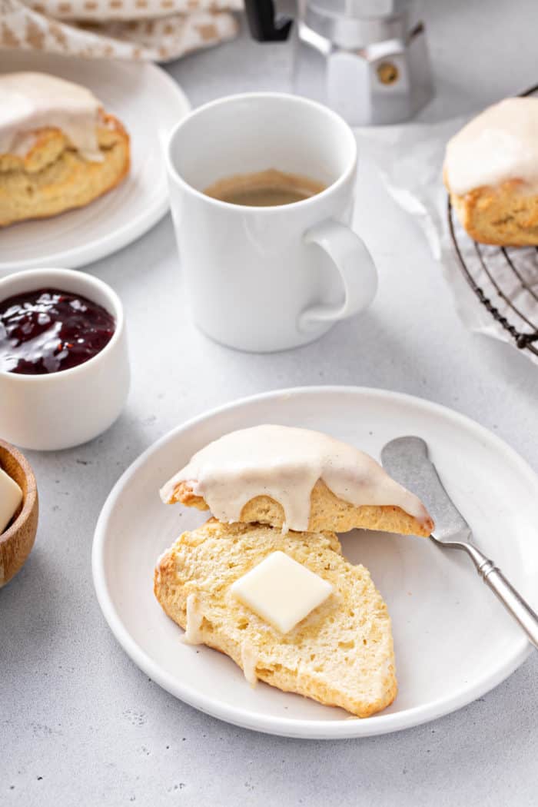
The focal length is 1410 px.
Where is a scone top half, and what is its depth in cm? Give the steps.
Pixel: (296, 485)
Endpoints: (180, 470), (424, 506)
Span in the image = √((424 − 180)² + (506 − 470)²) = 247 px
Real span ≈ 9.7 cm
Depth = focal length × real span / span in the image = 1410 × 9.7 / 247 = 55.4 cm
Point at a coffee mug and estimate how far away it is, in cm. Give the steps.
Pixel: (267, 243)
Endpoints: (248, 93), (287, 347)
Span in the image = √((287 − 248)² + (347 − 93)²) = 257 px
Real span ≈ 11.8 cm
Depth = focal length × real span / span in the image = 1410 × 11.8 / 257 = 64.7 cm
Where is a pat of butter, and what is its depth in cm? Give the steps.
Pixel: (281, 591)
Endpoints: (231, 586), (329, 595)
Span in the image = √((329 − 231)² + (595 − 586)²) = 98 px
Real span ≈ 3.7 cm
Depth = focal length × real span / span in the image = 1410 × 3.7 / 98 = 53.2 cm
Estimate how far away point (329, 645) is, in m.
0.52
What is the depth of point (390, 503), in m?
0.55
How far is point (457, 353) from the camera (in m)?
0.67
